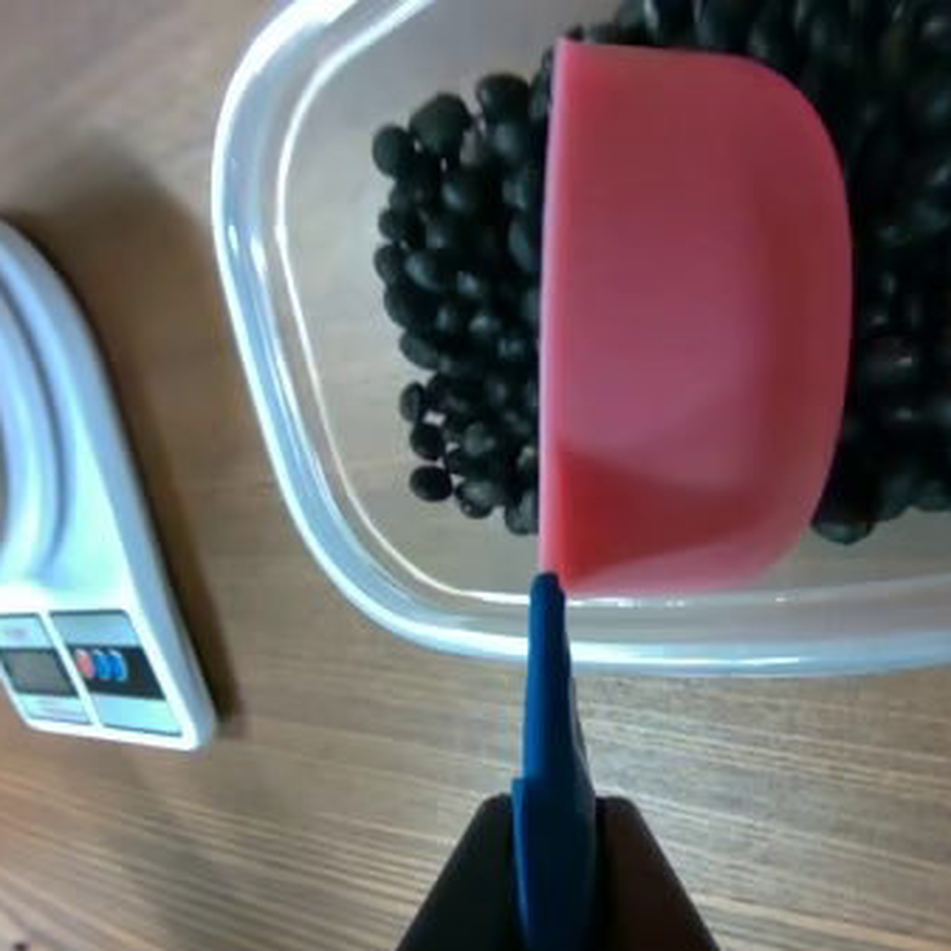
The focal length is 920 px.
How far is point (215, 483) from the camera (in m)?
0.322
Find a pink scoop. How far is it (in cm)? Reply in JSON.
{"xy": [695, 272], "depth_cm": 11.4}
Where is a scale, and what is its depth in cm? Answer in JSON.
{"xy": [69, 596], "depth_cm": 35.7}
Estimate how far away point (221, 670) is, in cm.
35.3
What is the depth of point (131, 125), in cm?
29.5
